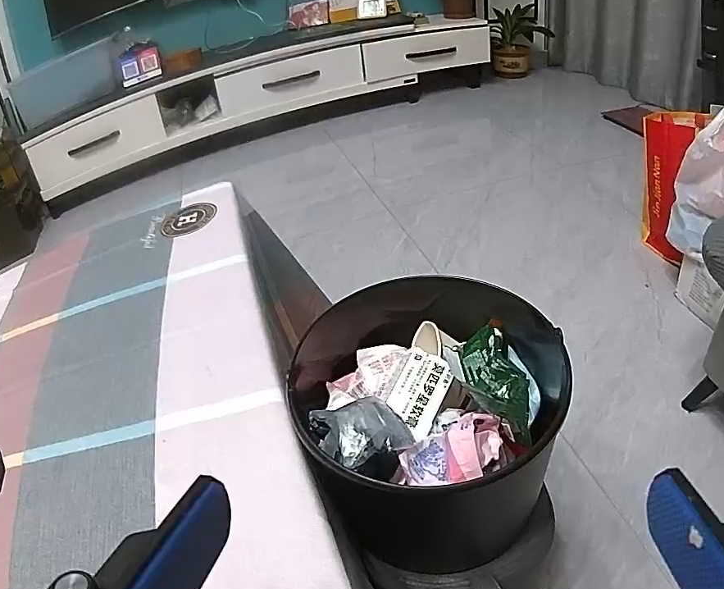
Is the black bin at (450, 514) out past 0.8 meters from the camera?
(a) Yes
(b) No
=> b
Say whether point (411, 93) sits closer to the lens than point (129, 143) does.
(a) No
(b) Yes
=> a
Quick one: point (439, 565) or point (343, 72), which is farther out from the camera?
(a) point (439, 565)
(b) point (343, 72)
=> b
At what distance from the camera does point (552, 444) appear?
(a) 0.6 meters
(b) 0.1 meters
(c) 0.2 meters
(d) 0.3 meters
=> d
How far is point (690, 109) from me, looking through this camera?
(a) 9.0 meters
(b) 3.0 meters
(c) 5.2 meters
(d) 1.7 meters
=> d
How far is it from the black bin at (450, 514) over to point (343, 72)?
(a) 3.5 meters
(b) 1.9 meters
=> b
